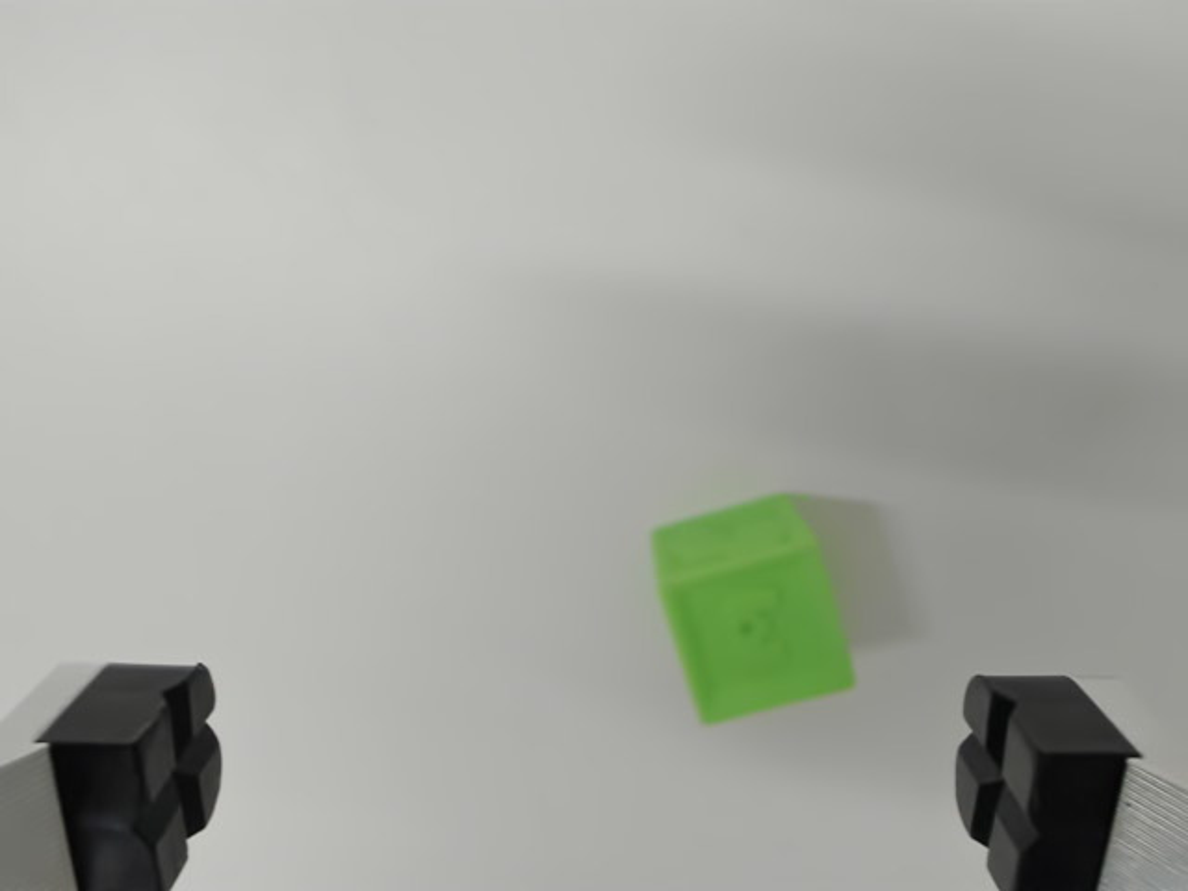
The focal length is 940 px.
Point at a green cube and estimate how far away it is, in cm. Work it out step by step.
Pixel: (739, 570)
Edges: (723, 512), (778, 704)
Size in pixels = √((778 − 723)² + (704 − 512)²) = 200 px
Actual size ≈ 7.0 cm
Depth = focal length × actual size ÷ size in pixels = 940 × 7.0 ÷ 200 = 32.9 cm
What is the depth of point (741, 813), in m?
0.383
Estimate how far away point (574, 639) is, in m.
0.365
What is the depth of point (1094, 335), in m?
0.337
